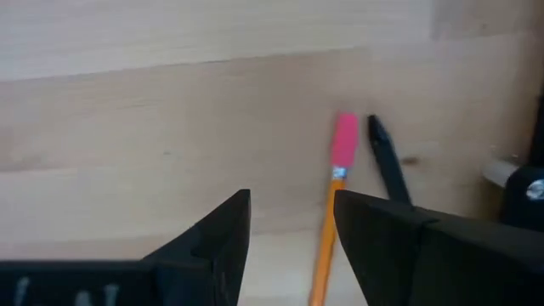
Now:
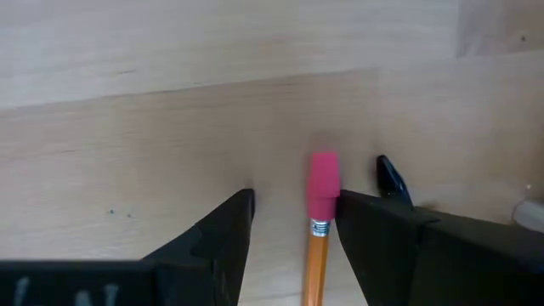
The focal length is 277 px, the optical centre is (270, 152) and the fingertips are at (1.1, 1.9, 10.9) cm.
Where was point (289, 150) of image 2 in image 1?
[307, 109]
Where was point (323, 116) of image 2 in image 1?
[332, 83]
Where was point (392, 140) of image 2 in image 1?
[383, 102]
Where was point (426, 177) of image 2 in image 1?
[409, 133]
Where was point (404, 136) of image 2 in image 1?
[391, 99]
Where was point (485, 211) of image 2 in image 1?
[459, 167]
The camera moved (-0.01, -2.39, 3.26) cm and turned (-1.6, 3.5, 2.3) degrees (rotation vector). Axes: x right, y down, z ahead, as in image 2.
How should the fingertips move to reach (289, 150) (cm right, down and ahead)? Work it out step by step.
Match in image 1: (307, 109)
Lens distortion: small
Without the rotation = (307, 109) rotated by (1.6, -3.5, -2.3) degrees = (288, 100)
Parallax in y = 100 - 150 = -50 px
Pixels from centre = 100 - 152 = -52 px
Depth = (focal length · move down - pixels from centre · move ahead) / parallax = (277 · (-2.39) - (-52) · 3.26) / (-50) = (-662.03 - (-169.52)) / (-50) = -492.51 / (-50) = 9.9 cm
Right of the camera = (x - centre x) · depth / focal length = (289 - 270) · 9.9 / 277 = 0.7 cm
Down from the camera = (y - centre y) · depth / focal length = (150 - 152) · 9.9 / 277 = -0.1 cm
From the fingertips = (right, down, depth) - fingertips = (0.7, -0.1, 9.9) - (1.1, 1.9, 10.9) = (-0.4, -2.0, -1.0) cm
Between the fingers? no
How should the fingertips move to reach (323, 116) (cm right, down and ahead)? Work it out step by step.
Match in image 1: (332, 83)
Lens distortion: small
Without the rotation = (332, 83) rotated by (1.6, -3.5, -2.3) degrees = (312, 73)
Parallax in y = 73 - 116 = -43 px
Pixels from centre = 73 - 152 = -79 px
Depth = (focal length · move down - pixels from centre · move ahead) / parallax = (277 · (-2.39) - (-79) · 3.26) / (-43) = (-662.03 - (-257.54)) / (-43) = -404.49 / (-43) = 9.4 cm
Right of the camera = (x - centre x) · depth / focal length = (323 - 270) · 9.4 / 277 = 1.8 cm
Down from the camera = (y - centre y) · depth / focal length = (116 - 152) · 9.4 / 277 = -1.2 cm
From the fingertips = (right, down, depth) - fingertips = (1.8, -1.2, 9.4) - (1.1, 1.9, 10.9) = (0.7, -3.1, -1.5) cm
Between the fingers? no
